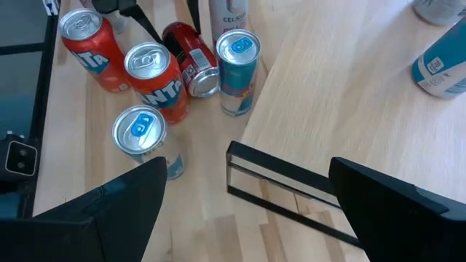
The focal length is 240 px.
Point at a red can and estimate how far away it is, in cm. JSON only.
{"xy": [86, 32], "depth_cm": 29.6}
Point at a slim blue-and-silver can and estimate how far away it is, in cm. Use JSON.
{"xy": [238, 43], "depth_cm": 27.4}
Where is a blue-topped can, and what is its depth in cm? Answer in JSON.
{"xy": [439, 66], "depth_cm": 21.1}
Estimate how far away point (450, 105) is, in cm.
23.0
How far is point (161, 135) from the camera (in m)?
0.229
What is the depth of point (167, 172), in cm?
30.1
